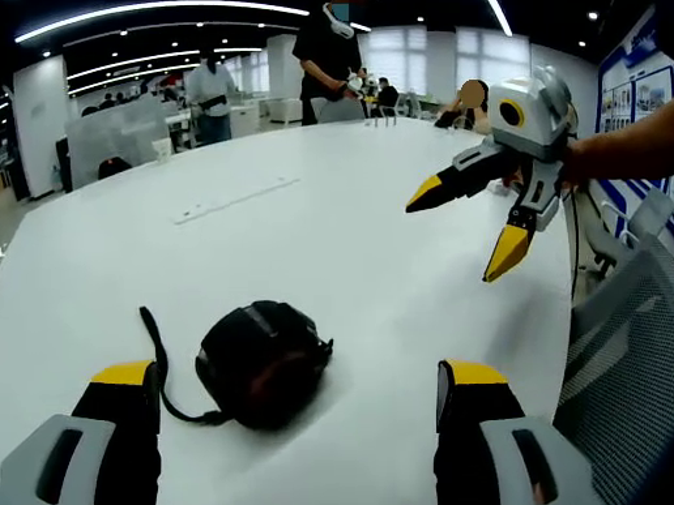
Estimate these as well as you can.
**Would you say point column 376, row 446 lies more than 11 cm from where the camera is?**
Yes

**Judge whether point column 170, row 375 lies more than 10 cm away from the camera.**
Yes

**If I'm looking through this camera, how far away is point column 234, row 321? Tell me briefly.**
The camera is 15.5 cm from point column 234, row 321.

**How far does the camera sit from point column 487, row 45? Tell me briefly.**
370.6 cm, roughly.

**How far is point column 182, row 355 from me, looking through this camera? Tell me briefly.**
Somewhere near 22.2 cm.

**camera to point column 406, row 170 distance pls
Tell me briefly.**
Close to 71.4 cm.

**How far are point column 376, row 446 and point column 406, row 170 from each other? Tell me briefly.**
67.5 cm

